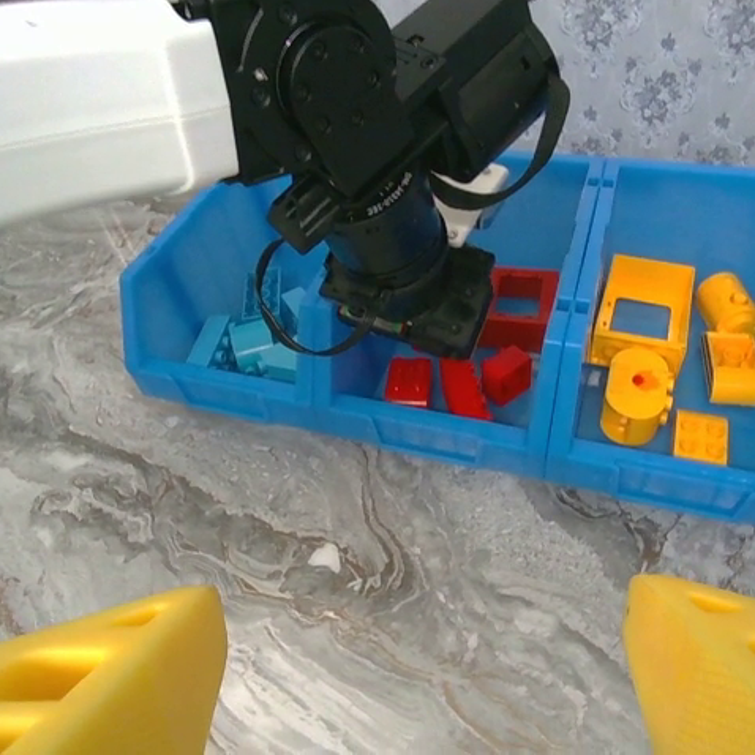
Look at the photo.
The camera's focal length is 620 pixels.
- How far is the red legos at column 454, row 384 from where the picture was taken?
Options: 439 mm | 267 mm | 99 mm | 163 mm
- 439 mm
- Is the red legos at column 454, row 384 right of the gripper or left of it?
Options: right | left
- right
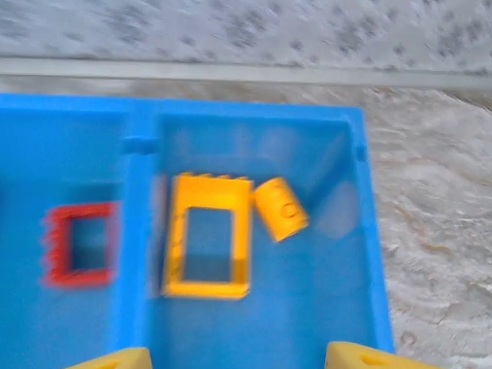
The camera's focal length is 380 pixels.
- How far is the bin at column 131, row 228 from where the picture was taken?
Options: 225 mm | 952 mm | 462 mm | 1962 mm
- 225 mm
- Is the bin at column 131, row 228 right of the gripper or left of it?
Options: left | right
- left
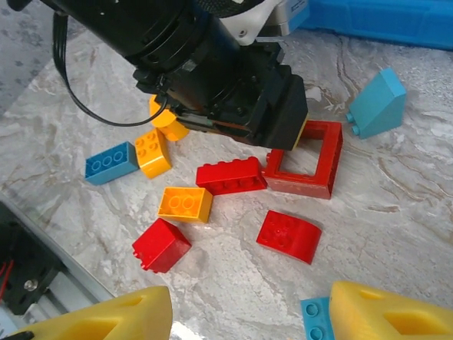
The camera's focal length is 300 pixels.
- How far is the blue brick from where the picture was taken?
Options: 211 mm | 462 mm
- 211 mm
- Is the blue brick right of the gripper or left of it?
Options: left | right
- right
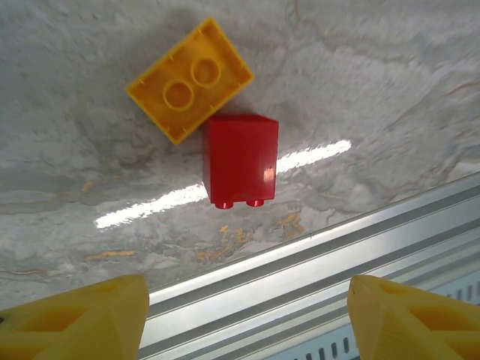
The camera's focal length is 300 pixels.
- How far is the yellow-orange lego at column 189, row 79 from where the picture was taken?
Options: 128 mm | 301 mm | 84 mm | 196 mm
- 128 mm
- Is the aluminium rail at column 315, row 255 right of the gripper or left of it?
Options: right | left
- right
